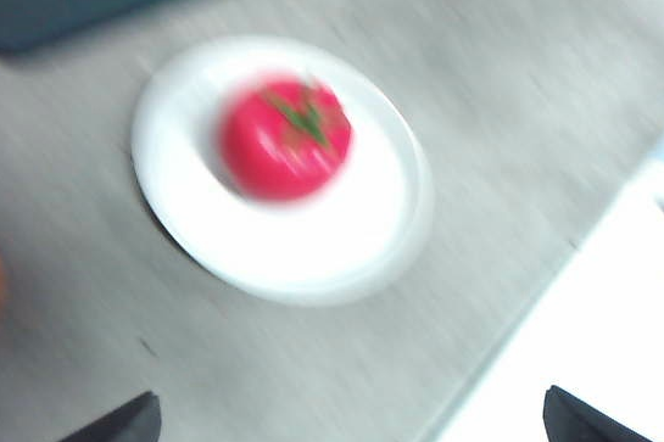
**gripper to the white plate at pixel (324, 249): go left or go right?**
left

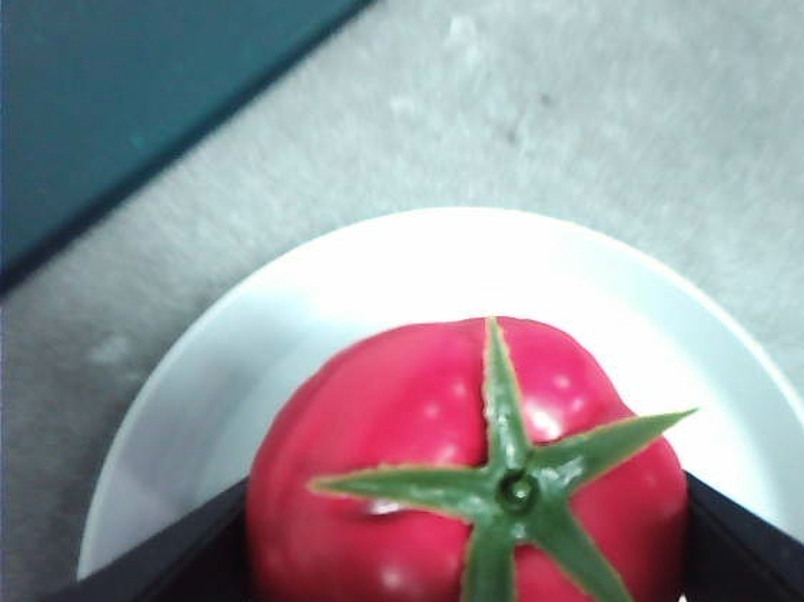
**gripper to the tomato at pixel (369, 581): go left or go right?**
left

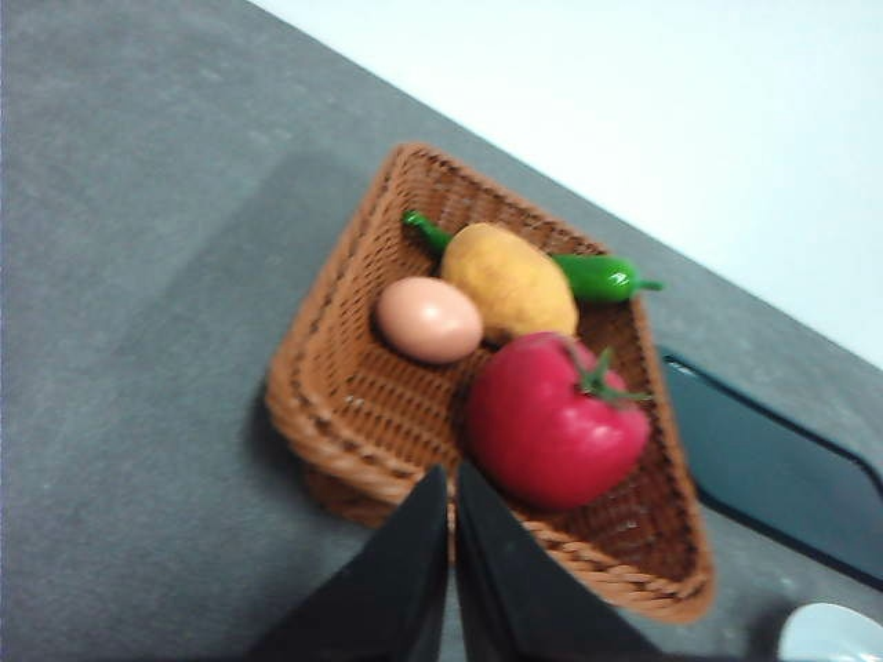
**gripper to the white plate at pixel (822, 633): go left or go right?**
right

